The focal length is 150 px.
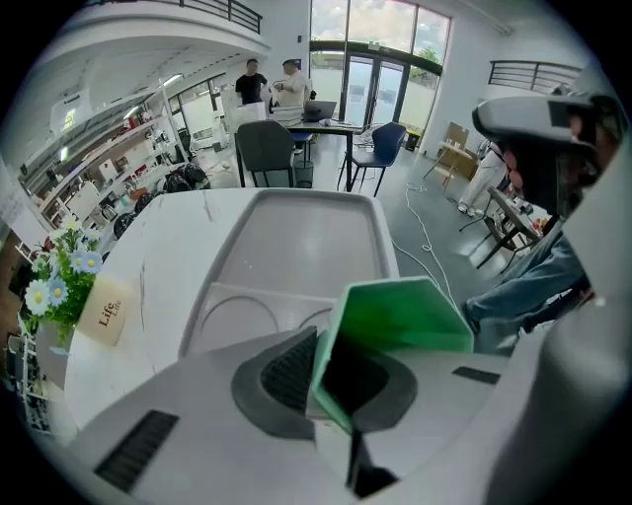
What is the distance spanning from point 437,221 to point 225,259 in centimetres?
206.1

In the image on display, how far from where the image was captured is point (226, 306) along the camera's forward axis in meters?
0.15

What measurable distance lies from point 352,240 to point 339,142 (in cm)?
410.8

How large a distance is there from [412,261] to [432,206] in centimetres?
112.2

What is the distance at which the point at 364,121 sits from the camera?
3.30 metres

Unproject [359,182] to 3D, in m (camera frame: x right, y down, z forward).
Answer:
(0.596, -0.985, 1.892)

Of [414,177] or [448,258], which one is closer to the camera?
[448,258]

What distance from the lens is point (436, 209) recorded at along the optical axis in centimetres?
161.4

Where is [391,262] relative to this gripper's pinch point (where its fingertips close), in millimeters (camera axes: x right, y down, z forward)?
(93, -42, 79)

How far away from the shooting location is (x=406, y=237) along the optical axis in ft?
4.29

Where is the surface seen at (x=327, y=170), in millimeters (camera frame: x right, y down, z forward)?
(164, -1282, 2082)

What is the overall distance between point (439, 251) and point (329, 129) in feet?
4.80

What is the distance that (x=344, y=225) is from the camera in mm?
234

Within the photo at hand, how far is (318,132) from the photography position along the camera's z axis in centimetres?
99.1

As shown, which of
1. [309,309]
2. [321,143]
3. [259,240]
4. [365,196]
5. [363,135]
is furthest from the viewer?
[321,143]

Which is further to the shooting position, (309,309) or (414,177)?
(414,177)

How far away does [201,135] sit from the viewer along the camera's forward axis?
12.954 ft

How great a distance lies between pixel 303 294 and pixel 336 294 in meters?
0.04

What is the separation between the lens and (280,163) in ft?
3.63

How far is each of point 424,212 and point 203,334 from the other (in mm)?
2114

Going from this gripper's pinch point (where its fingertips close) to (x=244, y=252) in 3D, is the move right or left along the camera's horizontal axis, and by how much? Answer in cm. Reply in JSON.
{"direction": "left", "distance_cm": 11.2}

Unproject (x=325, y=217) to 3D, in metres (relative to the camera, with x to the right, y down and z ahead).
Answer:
(0.015, -0.061, 0.243)

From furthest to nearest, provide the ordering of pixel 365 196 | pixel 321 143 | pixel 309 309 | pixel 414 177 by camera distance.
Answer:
pixel 321 143 > pixel 414 177 > pixel 365 196 > pixel 309 309

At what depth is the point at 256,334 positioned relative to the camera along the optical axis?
138 mm

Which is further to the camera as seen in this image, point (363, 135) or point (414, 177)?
point (414, 177)

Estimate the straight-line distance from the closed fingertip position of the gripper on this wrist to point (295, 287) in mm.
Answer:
74
